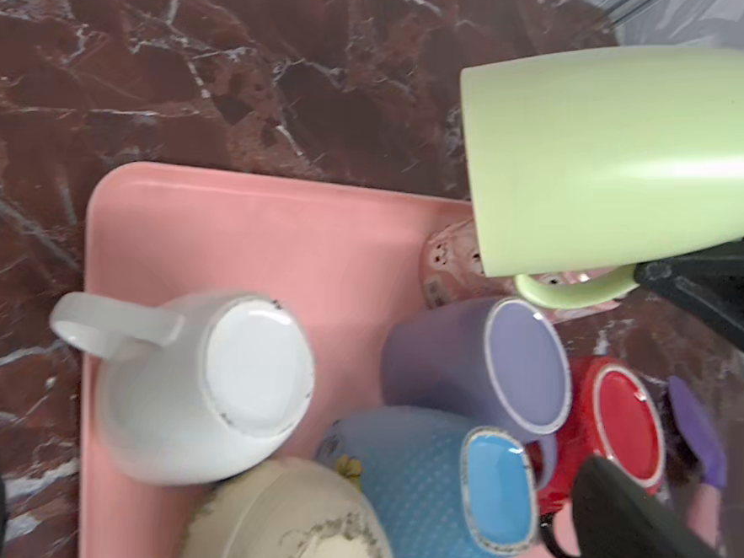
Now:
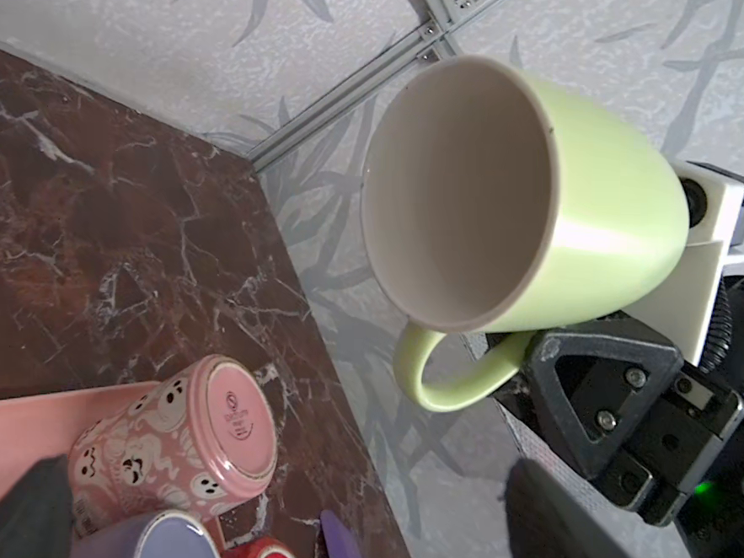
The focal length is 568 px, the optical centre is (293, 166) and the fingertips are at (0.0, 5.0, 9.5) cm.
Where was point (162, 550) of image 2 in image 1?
[510, 325]
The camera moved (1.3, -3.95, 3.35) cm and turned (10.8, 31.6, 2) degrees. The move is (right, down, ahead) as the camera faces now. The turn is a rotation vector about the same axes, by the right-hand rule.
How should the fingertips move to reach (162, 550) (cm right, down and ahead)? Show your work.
In image 1: (510, 325)
Lens distortion: small, but non-square pixels can throw off triangulation
Depth: about 30.4 cm
Right of the camera: about -7.0 cm
Down from the camera: about 19.3 cm
From the fingertips = (right, down, depth) - fingertips = (-7.0, 19.3, 30.4) - (0.0, 5.0, 9.5) = (-7.0, 14.3, 20.9) cm
Would closing now pinch that exact spot? no
